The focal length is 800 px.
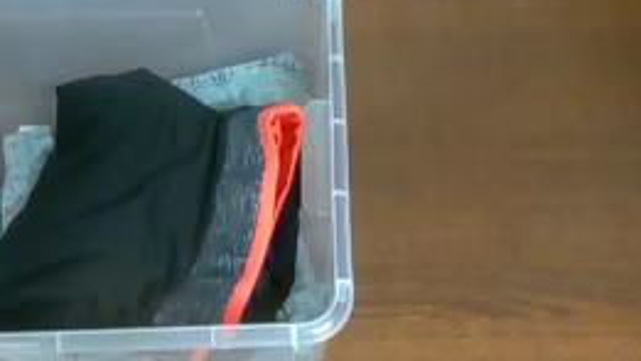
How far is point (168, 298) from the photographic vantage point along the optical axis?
48.0cm

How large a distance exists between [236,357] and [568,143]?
0.337 meters

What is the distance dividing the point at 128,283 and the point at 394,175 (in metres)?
0.236

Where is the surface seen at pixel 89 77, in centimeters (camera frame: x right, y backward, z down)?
(-17.0, -60.2, -7.6)

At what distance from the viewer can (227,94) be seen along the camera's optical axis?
24.17 inches

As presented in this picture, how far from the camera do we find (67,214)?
52.2cm

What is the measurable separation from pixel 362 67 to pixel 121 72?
0.198m

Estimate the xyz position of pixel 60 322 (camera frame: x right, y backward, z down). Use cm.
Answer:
(-14.9, -46.6, 8.2)

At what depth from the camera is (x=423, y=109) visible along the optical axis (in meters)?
0.661

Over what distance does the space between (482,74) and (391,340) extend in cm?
25.2

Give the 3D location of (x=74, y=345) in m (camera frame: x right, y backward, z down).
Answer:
(-0.127, -0.421, 0.086)

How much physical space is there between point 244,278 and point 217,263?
0.023 meters

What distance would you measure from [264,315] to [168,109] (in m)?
0.174

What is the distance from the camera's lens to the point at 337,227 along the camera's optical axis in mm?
449

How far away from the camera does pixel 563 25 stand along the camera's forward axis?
70.6 cm

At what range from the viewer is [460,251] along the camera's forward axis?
23.30 inches

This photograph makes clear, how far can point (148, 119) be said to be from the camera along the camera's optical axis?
0.570m

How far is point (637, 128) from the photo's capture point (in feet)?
2.122
